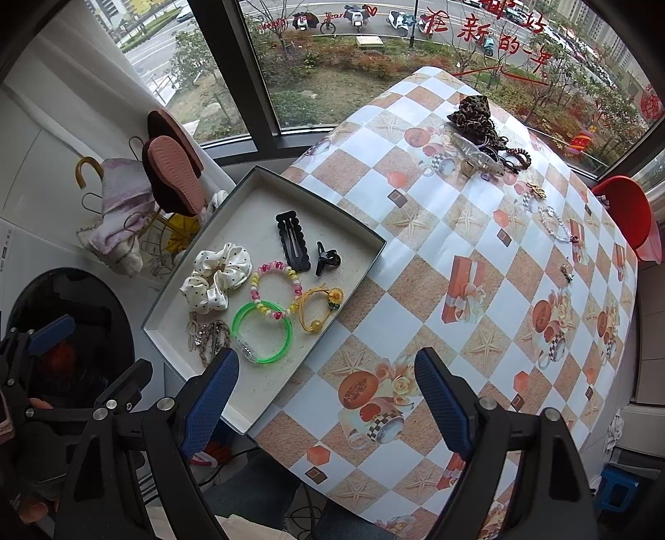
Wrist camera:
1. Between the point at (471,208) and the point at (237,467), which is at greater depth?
the point at (237,467)
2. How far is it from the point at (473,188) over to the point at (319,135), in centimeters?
Close to 68 cm.
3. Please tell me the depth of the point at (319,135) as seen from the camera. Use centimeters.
Somewhere near 83 cm.
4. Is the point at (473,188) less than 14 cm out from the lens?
no
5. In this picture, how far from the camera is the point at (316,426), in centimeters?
Estimated at 29 cm.
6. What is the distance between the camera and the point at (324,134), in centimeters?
The point at (324,134) sits about 83 cm away.
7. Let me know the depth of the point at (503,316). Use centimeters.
Depth: 29 cm.
